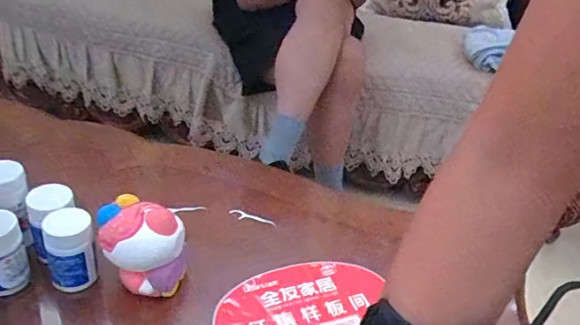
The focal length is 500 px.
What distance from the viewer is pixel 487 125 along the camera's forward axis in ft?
0.914

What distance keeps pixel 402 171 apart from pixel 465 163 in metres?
1.280

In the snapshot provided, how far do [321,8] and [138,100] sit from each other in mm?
753

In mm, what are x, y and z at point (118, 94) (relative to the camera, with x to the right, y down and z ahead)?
(-583, -229, 1698)

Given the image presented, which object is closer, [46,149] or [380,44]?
[46,149]

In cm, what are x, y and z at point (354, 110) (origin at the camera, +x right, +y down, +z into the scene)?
(18.9, -15.0, 145.4)

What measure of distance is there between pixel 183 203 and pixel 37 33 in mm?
1278

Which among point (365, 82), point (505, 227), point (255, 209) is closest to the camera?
point (505, 227)

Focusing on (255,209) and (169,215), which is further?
(255,209)

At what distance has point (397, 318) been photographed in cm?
29.6

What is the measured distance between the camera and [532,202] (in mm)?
272

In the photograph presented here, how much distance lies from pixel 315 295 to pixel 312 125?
2.655 ft

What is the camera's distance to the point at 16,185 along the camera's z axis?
0.605 metres

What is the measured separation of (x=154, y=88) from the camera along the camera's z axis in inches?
64.78

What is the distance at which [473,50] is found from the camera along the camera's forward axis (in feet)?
4.593

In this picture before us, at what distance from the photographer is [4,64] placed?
1.779m

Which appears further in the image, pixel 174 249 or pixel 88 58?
pixel 88 58

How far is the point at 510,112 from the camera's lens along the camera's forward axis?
27.0cm

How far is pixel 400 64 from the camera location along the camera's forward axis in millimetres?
1481

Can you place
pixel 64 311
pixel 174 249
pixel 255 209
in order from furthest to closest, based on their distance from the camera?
pixel 255 209
pixel 64 311
pixel 174 249

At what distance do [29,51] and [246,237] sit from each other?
1.427 metres

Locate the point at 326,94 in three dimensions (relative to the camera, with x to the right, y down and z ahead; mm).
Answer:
(100, -186, 1362)

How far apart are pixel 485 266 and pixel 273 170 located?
60.7 cm
